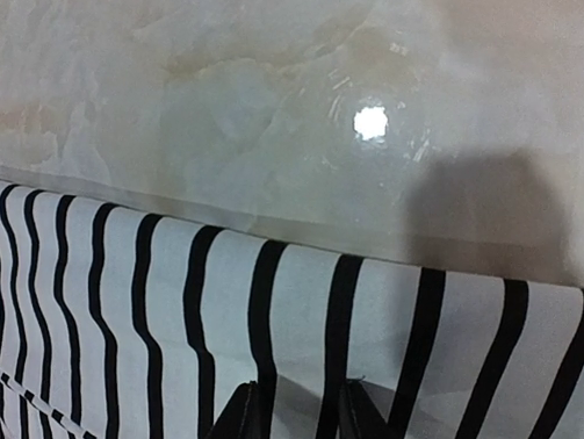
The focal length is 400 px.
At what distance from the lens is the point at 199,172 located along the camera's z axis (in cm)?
10.8

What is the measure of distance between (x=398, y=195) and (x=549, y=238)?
39 mm

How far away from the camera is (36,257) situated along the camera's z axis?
13.3 centimetres

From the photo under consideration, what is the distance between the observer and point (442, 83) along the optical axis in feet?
0.280

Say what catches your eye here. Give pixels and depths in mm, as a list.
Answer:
- striped cloth (95, 302): 123 mm
- marbled tabletop (211, 58): 104 mm

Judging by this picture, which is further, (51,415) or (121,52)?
(51,415)

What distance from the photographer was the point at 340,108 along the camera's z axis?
0.094 m

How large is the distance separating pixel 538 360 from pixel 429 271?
0.035 metres

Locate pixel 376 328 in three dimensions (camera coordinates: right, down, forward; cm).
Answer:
(2.0, 2.5, 8.9)

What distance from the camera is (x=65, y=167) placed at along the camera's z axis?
0.415ft

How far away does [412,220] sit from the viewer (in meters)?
0.091

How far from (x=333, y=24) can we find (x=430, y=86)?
2.9cm

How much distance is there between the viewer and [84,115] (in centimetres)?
12.1

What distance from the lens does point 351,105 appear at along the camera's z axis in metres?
0.093

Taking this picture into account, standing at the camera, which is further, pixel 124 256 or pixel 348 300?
pixel 124 256

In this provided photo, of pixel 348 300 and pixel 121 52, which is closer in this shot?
pixel 348 300

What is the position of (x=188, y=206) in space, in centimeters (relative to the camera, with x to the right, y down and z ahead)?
(-2.9, -0.4, 11.0)

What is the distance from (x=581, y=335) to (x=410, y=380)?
42 mm
